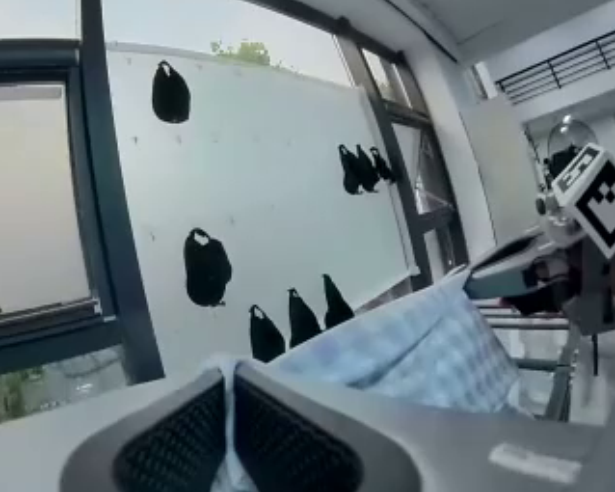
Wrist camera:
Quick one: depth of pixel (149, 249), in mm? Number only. 770
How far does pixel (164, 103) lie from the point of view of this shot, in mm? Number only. 852
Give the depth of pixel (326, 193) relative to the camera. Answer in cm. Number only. 138.3
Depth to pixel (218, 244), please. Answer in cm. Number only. 93.9
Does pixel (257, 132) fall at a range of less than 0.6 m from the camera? no
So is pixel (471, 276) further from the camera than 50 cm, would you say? no
